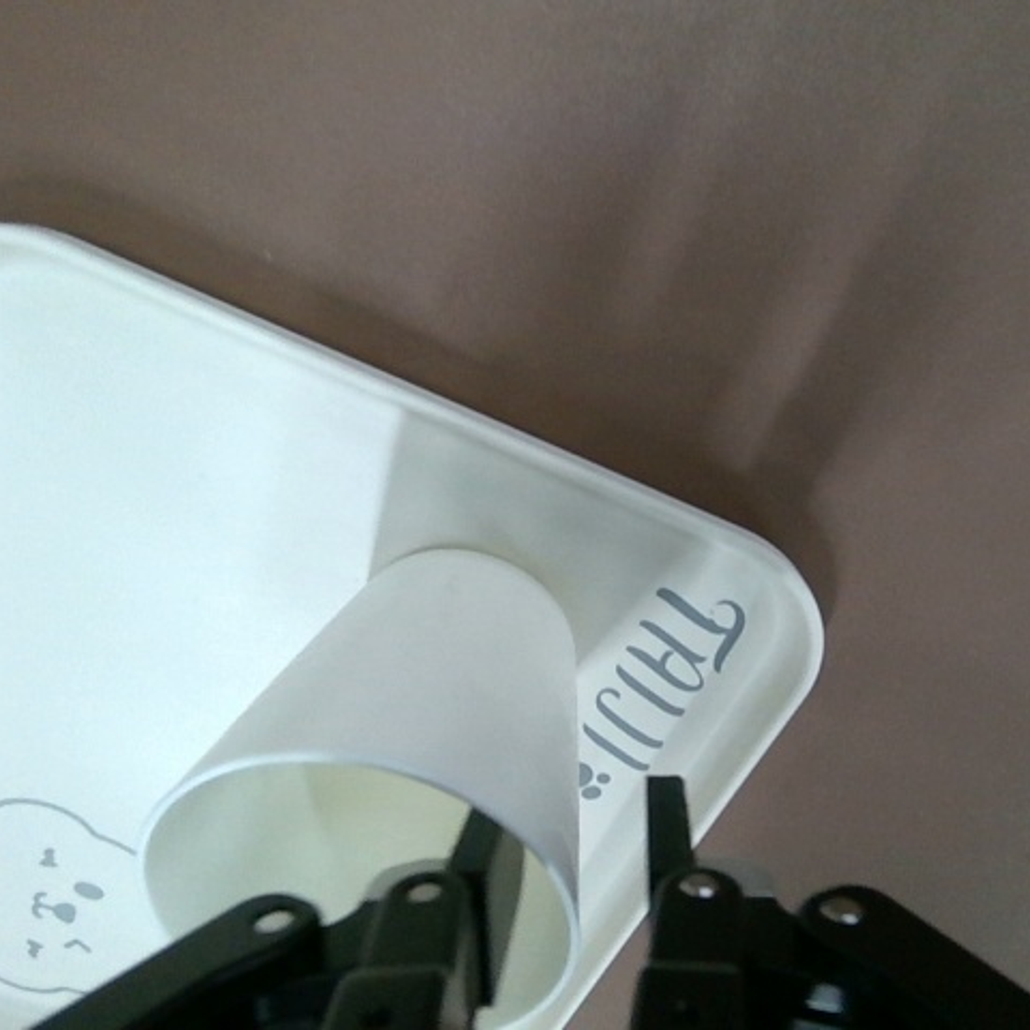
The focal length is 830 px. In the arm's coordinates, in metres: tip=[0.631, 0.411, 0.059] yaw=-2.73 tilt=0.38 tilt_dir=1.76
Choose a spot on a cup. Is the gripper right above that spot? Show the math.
Cup: at (449, 687)
Going straight down, the gripper lands at: (581, 820)
Gap right in the image ~ -0.021 m
Gap up in the image ~ 0.033 m
Image right, in the arm's axes = (cos(yaw), sin(yaw)) = (cos(-2.73), sin(-2.73)) = (-0.916, -0.400)
Image up, in the arm's axes = (-sin(yaw), cos(yaw)) = (0.400, -0.916)
Move = gap right * image right + gap up * image up = -0.021 * (-0.916, -0.400) + 0.033 * (0.400, -0.916) = (0.032, -0.022) m
New position = tip + move = (0.631, 0.411) + (0.032, -0.022) = (0.663, 0.389) m
Length of the move = sqrt(0.032**2 + (-0.022)**2) = 0.039 m
Lined up (within 0.02 m)? 0.039 >= 0.02, so no
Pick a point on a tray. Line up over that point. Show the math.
Tray: at (159, 471)
Going straight down, the gripper lands at: (581, 820)
Gap right in the image ~ -0.107 m
Gap up in the image ~ 0.048 m
Image right, in the arm's axes = (cos(yaw), sin(yaw)) = (cos(-2.73), sin(-2.73)) = (-0.916, -0.400)
Image up, in the arm's axes = (-sin(yaw), cos(yaw)) = (0.400, -0.916)
Move = gap right * image right + gap up * image up = -0.107 * (-0.916, -0.400) + 0.048 * (0.400, -0.916) = (0.117, -0.001) m
New position = tip + move = (0.631, 0.411) + (0.117, -0.001) = (0.748, 0.410) m
Length of the move = sqrt(0.117**2 + (-0.001)**2) = 0.117 m
Already lined up (within 0.02 m)? 0.117 >= 0.02, so no
